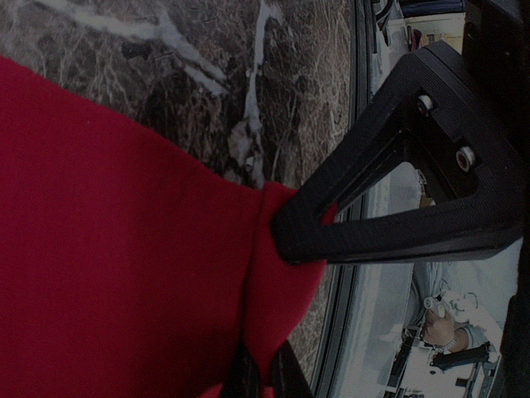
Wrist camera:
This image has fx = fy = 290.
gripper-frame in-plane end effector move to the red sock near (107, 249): left by 3.2 centimeters, then up by 5.4 centimeters
